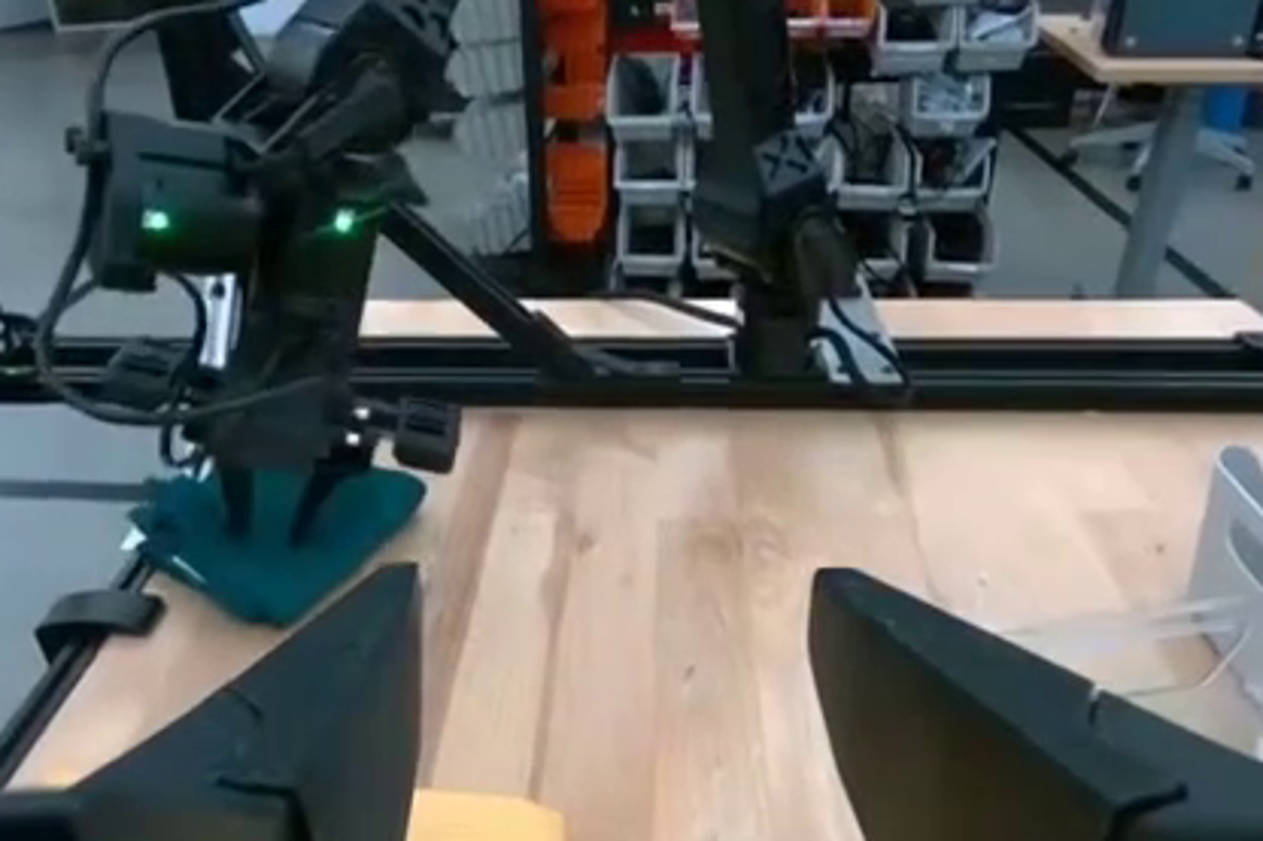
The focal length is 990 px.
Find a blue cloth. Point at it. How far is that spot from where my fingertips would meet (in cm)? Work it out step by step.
Where the fingertips would meet: pixel (634, 608), depth: about 10.9 cm
Blue cloth: pixel (268, 575), depth: about 51.9 cm
Ahead = object depth - fingertip depth = 51.9 - 10.9 = 41.0 cm
Right of the fingertips: about -15.4 cm
Down from the fingertips: about 5.3 cm
Straight-line distance = sqrt(ahead^2 + right^2 + down^2) = sqrt(41.0^2 + (-15.4)^2 + 5.3^2) = 44.1 cm
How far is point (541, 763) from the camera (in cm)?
42.5
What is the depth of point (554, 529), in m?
0.571
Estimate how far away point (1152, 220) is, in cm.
240.3
